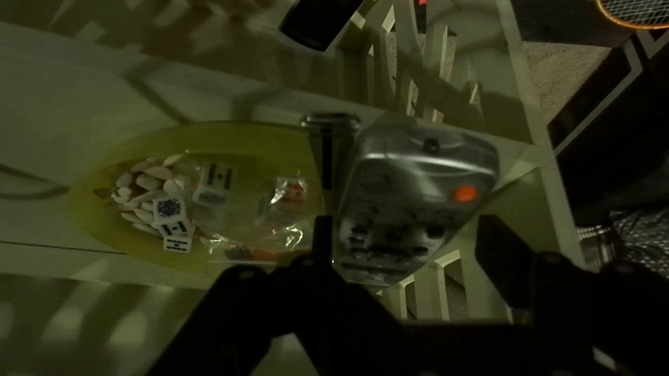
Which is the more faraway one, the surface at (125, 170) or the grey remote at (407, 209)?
the surface at (125, 170)
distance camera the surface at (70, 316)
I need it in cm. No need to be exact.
Estimated at 30 centimeters.
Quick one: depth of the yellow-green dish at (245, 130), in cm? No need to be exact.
15 centimeters or so.
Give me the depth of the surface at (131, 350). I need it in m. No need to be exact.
The depth is 0.30 meters.
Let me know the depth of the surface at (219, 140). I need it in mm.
155 millimeters from the camera.
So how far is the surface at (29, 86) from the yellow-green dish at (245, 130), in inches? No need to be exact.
About 3 inches.
